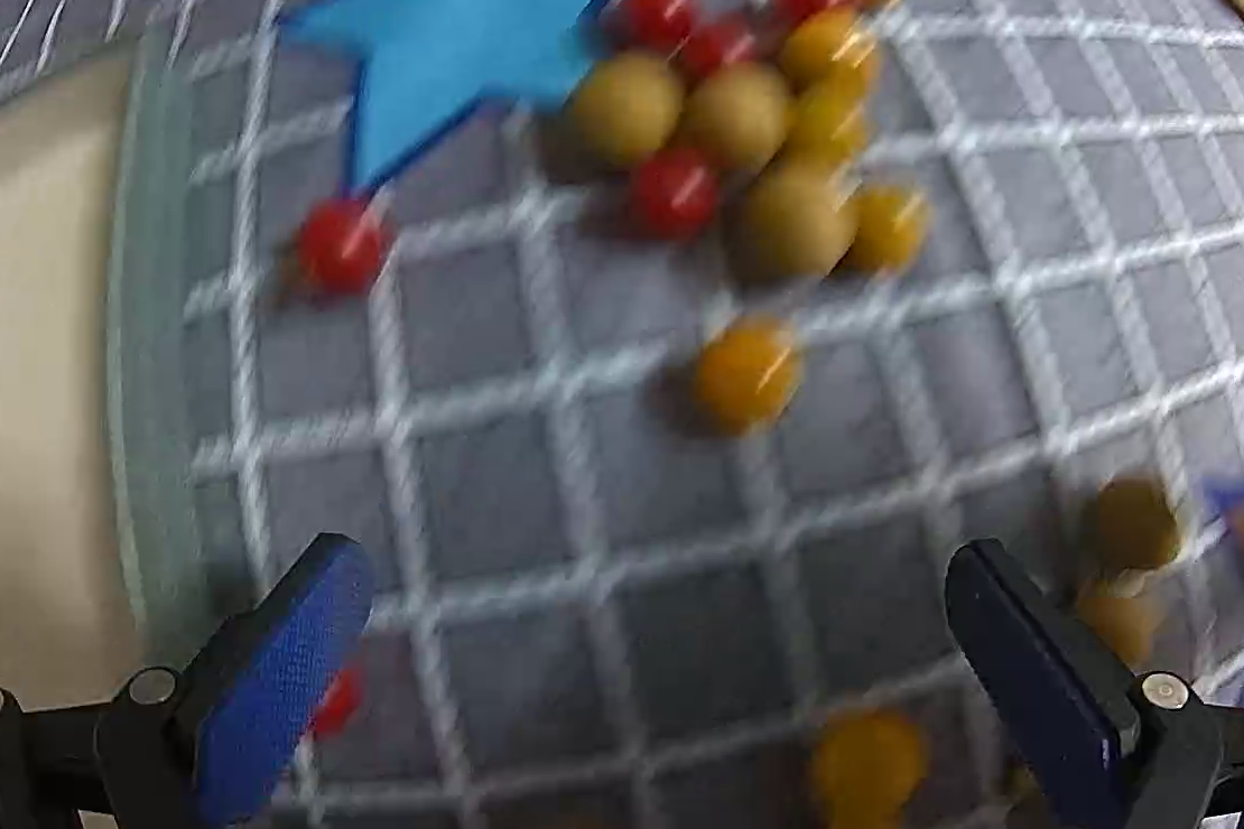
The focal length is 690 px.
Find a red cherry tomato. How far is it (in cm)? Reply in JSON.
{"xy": [676, 191], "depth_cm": 15.3}
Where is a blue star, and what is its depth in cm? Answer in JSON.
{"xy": [476, 14], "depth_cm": 17.7}
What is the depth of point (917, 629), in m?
0.130
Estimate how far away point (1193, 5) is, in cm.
20.2
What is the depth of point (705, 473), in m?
0.140
